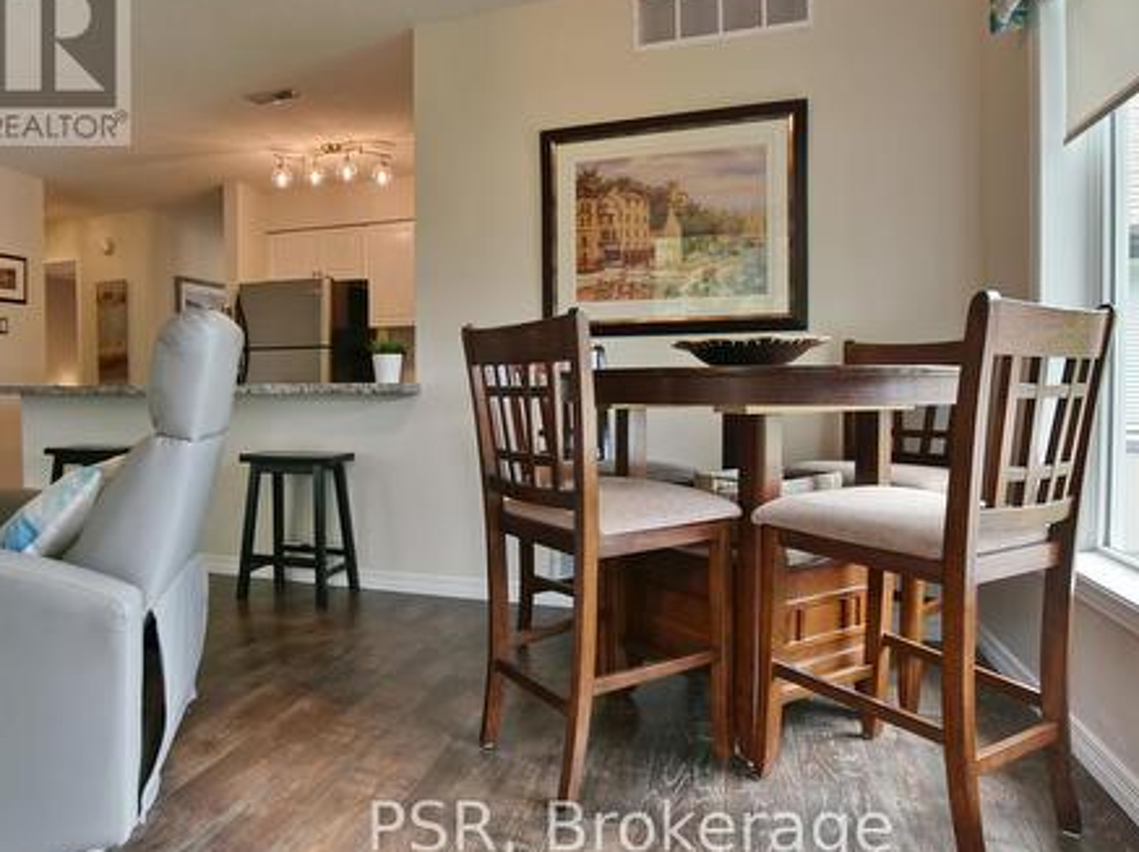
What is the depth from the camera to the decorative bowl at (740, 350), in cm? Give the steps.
Opposite edges: (673, 344), (822, 344)
Actual size across the view ~ 35.2 cm
Size in the image = 822 - 673 = 149 px
Focal length ~ 720 px
Depth = focal length * actual size / size in the image = 720 * 35.2 / 149 = 170.1 cm
